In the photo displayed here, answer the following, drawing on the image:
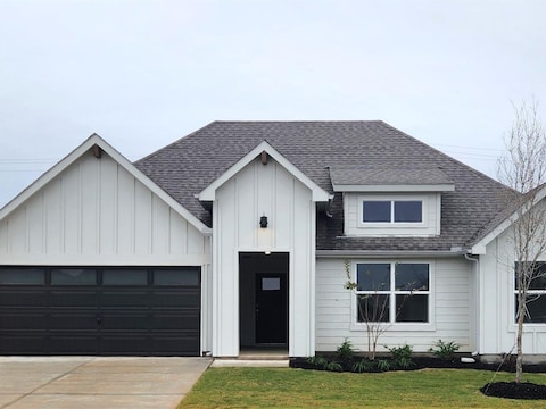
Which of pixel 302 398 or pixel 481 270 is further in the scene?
pixel 481 270

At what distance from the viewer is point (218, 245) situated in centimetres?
1690

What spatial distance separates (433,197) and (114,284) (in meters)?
8.26

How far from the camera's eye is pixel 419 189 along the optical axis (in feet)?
58.6

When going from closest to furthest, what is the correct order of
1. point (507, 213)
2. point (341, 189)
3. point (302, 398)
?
1. point (302, 398)
2. point (507, 213)
3. point (341, 189)

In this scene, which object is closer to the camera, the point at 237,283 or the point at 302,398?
the point at 302,398

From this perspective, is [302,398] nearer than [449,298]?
Yes

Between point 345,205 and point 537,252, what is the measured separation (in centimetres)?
525

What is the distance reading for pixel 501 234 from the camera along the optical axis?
1658 centimetres

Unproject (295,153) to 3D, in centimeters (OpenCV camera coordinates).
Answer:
(66, -150, 2124)

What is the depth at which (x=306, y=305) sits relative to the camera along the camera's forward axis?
55.0 ft

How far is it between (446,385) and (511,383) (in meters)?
1.21

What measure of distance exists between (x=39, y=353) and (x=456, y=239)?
35.0 feet

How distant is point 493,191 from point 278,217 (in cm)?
671

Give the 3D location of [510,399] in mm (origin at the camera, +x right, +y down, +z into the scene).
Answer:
(4130, 3399, 12360)

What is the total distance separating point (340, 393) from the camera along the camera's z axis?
12.7 meters

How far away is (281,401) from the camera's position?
1197 centimetres

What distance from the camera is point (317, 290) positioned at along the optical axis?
17749 mm

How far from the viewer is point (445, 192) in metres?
19.7

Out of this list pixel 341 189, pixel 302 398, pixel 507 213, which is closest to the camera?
pixel 302 398

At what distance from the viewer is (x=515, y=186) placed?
13.7m

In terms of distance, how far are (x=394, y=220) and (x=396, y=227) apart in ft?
0.64

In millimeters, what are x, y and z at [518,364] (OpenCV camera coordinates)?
(4574, 2984, 13240)
